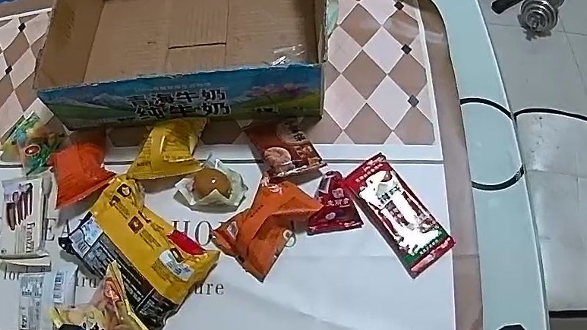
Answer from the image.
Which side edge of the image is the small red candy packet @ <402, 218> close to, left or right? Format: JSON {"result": "right"}
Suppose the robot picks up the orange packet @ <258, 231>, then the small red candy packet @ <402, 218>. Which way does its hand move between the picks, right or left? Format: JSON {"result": "right"}
